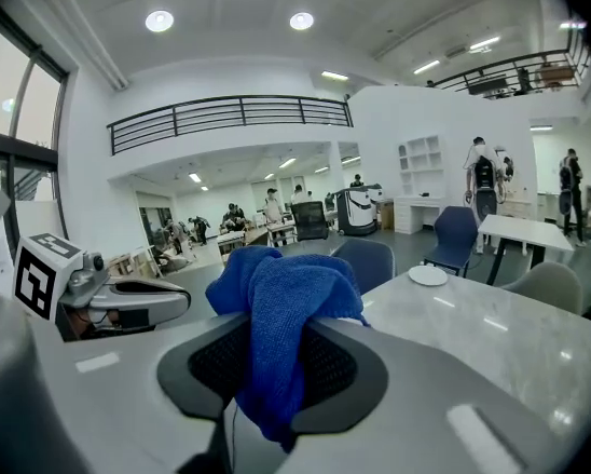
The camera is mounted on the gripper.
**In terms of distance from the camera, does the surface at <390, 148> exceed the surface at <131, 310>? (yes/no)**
Yes.

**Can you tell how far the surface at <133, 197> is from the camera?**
9.8 ft.

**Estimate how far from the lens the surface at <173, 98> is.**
7.9 ft.

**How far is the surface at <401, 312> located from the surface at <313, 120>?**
15.6 ft.

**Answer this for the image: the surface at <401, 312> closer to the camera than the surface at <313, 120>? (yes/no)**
Yes.

